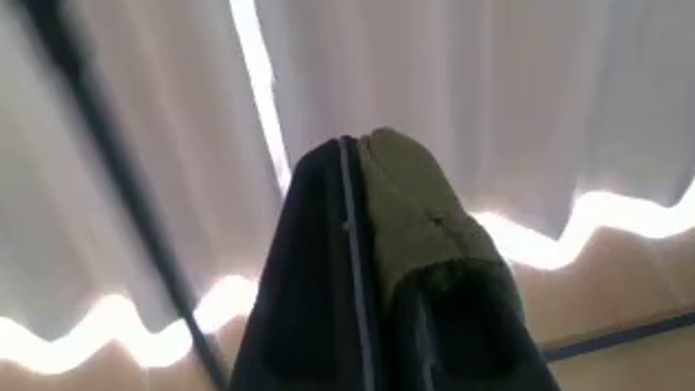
### Guess how far the spot at (239, 237) is from the lens. Give it in millimeters. No need to be exact. Don't use digits.
nine hundred eighty millimetres

### The spot at (90, 254) to the spot at (529, 162), how far in millimeters? No need to be exact. Don't use digits.
six hundred fourteen millimetres

### what is distance between the spot at (623, 178) and the spot at (239, 237)
Give it in millimeters. No need to be exact. Don't use digits.
five hundred sixty-eight millimetres

### Find the depth of the spot at (199, 223). Give it in millimeters. No need to be exact. Don't use digits.
nine hundred seventy-six millimetres

### What's the camera's distance to the spot at (536, 223) in millimeters? No need to be exact. Don't use digits.
one thousand seventy-six millimetres

### The spot at (529, 162) is how far from the camera in millimeters? No need to be exact. Don't use digits.
nine hundred eighty millimetres

### distance from camera to the spot at (90, 254) in millimeters? No need to be exact. Don't use digits.
nine hundred forty-seven millimetres

